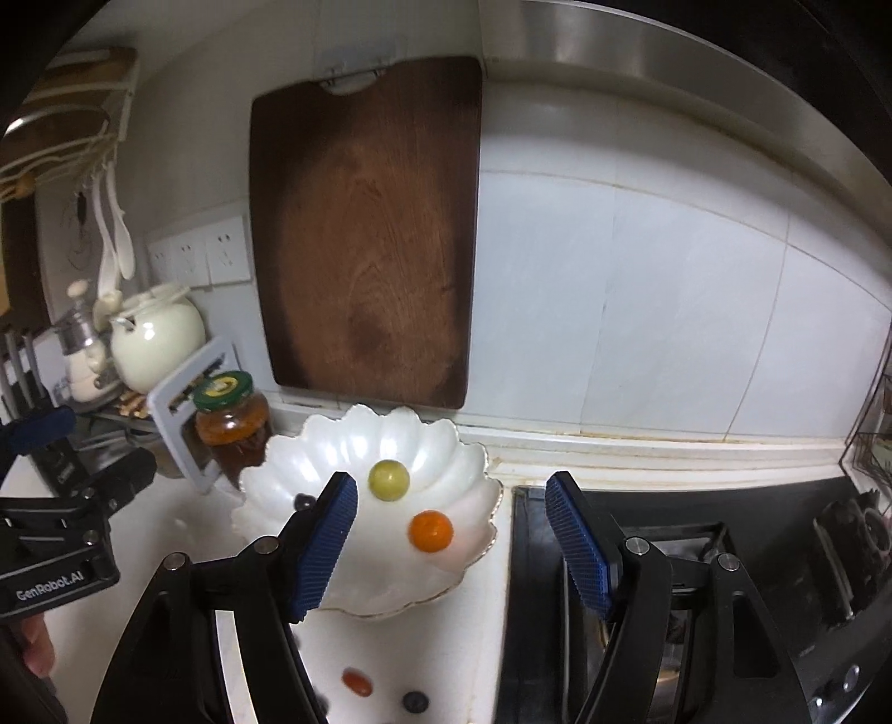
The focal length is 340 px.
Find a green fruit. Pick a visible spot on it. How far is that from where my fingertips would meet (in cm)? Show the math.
Where the fingertips would meet: at (453, 477), depth ≈ 12.9 cm
Green fruit: at (388, 478), depth ≈ 37.9 cm
Forward = object depth - fingertip depth = 37.9 - 12.9 = 25.0 cm
Right of the fingertips ≈ -7.2 cm
Down from the fingertips ≈ 7.3 cm
Straight-line distance = sqrt(forward^2 + right^2 + down^2) = sqrt(25.0^2 + (-7.2)^2 + 7.3^2) = 27.0 cm
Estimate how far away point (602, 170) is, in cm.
27.3
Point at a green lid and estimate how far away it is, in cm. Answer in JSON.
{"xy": [224, 391], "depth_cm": 33.6}
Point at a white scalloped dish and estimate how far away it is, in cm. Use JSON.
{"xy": [447, 446], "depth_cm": 41.7}
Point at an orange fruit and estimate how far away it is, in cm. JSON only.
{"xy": [431, 531], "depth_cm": 31.6}
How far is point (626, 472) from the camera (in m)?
0.43
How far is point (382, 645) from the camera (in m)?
0.24
